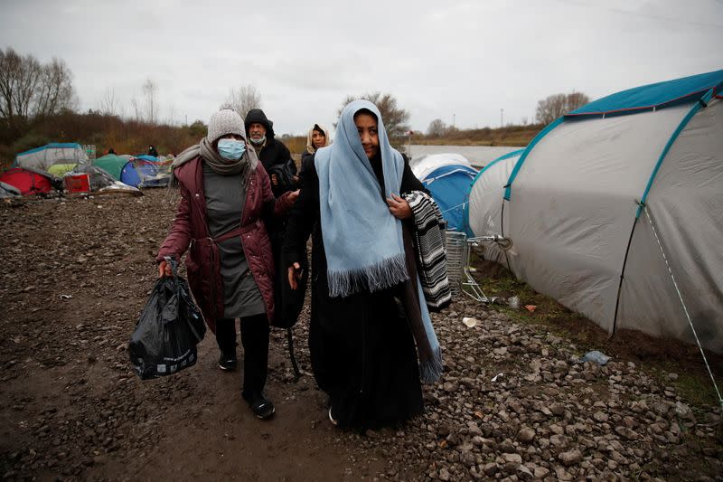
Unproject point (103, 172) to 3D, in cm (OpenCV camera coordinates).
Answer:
(-968, -258, 1444)

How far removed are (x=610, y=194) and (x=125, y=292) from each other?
593cm

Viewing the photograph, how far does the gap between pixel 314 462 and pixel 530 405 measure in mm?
1642

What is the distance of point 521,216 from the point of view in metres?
5.20

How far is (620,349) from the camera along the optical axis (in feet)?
11.7

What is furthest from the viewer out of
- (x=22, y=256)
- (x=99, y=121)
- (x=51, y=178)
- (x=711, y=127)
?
(x=99, y=121)

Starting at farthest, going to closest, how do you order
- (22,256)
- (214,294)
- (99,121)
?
(99,121), (22,256), (214,294)

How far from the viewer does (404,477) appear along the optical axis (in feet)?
7.36

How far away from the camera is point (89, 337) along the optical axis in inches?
156

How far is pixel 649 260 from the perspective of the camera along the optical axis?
347 centimetres

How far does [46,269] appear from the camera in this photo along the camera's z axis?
234 inches

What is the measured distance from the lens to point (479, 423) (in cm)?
269

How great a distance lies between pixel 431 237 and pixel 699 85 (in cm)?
331

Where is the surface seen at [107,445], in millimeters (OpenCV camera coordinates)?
(-1634, 1316, 2480)

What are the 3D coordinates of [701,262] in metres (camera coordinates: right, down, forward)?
(2.83, 0.18, 3.20)

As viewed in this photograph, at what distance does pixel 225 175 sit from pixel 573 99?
52930 millimetres

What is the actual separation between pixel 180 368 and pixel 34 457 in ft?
3.34

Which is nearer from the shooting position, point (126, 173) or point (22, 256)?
point (22, 256)

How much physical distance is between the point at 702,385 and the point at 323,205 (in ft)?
10.8

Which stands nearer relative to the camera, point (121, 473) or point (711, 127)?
point (121, 473)

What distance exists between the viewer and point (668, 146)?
3.45 meters

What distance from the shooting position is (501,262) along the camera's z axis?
6.03 m

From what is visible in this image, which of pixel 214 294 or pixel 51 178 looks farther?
pixel 51 178
